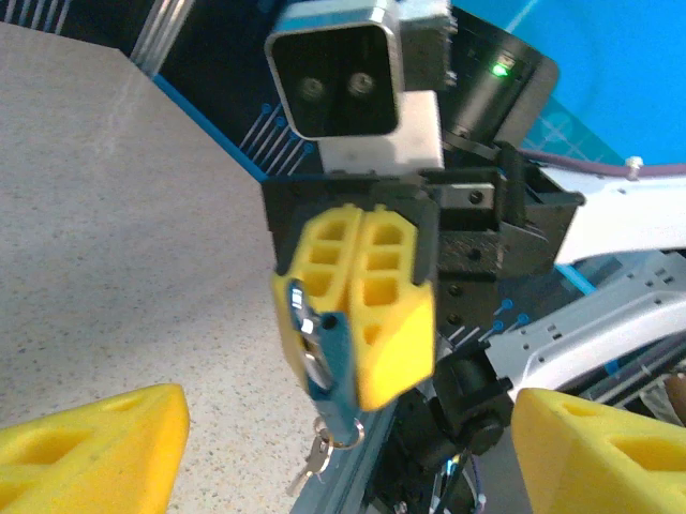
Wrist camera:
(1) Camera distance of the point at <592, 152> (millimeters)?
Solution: 620 millimeters
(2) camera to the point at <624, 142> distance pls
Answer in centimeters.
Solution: 60.4 centimeters
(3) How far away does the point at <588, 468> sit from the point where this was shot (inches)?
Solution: 2.6 inches
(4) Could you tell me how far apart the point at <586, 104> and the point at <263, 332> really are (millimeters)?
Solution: 560 millimeters
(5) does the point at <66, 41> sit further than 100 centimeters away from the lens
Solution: no
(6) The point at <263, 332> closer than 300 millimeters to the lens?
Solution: no
